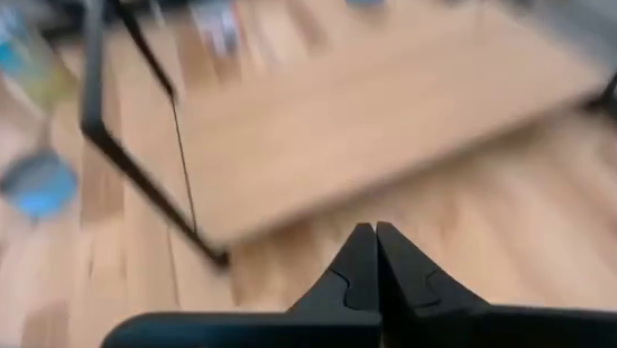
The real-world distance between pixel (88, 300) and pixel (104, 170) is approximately 0.158 metres.
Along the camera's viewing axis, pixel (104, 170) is 0.435 metres out.
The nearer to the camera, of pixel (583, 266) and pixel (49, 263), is pixel (583, 266).
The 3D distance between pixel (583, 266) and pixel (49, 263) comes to 0.478 metres.
